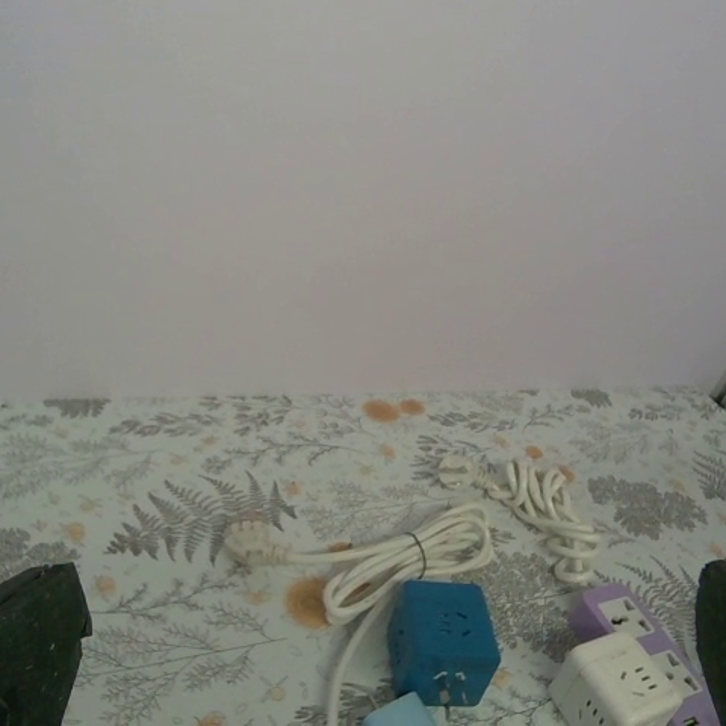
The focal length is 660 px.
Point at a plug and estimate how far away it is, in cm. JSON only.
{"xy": [613, 688], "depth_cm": 42.2}
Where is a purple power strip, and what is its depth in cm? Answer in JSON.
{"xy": [608, 605], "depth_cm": 51.6}
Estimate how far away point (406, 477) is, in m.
0.642
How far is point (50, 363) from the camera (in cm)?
60.7
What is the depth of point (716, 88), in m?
0.655
